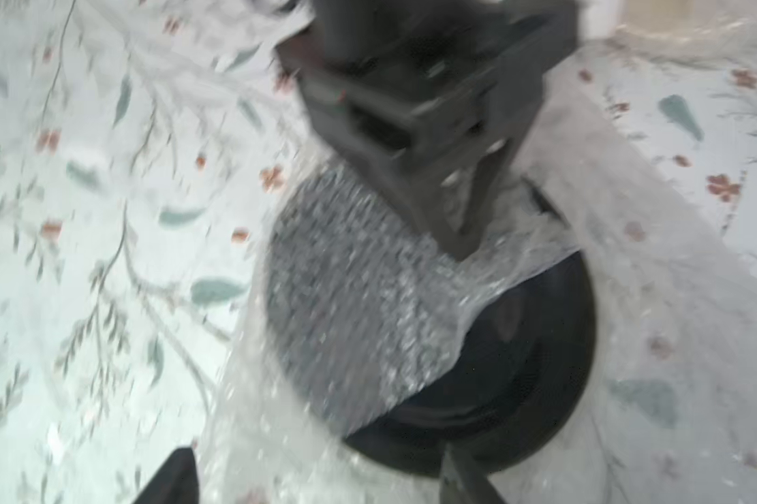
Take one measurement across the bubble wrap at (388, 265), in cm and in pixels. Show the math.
True size ≈ 11.1 cm
Endpoints: (306, 179), (461, 342)
Size in pixels = √((461 - 306)² + (342 - 179)²) = 225 px
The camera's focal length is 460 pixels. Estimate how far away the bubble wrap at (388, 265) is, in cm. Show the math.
Depth = focal length × true size / size in pixels = 460 × 11.1 / 225 = 22.7 cm
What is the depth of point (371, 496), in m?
0.196
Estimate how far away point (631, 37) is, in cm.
27.7
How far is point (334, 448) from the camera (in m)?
0.203
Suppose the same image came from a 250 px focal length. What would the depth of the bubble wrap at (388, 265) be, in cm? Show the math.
Depth = focal length × true size / size in pixels = 250 × 11.1 / 225 = 12.3 cm
